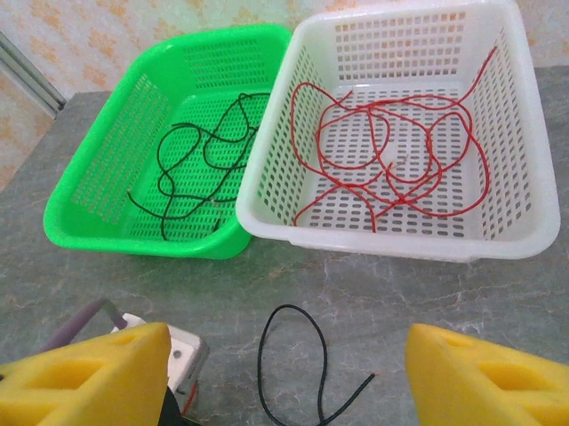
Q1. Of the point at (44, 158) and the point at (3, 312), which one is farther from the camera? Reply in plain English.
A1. The point at (44, 158) is further away.

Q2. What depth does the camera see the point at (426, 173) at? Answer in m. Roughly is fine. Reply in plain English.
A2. Depth: 0.41 meters.

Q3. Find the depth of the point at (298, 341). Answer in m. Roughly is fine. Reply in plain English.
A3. I'd say 0.36 meters.

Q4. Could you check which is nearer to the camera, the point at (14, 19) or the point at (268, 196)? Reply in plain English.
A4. The point at (268, 196), it seems.

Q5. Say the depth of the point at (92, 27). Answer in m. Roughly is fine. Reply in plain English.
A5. The depth is 0.59 meters.

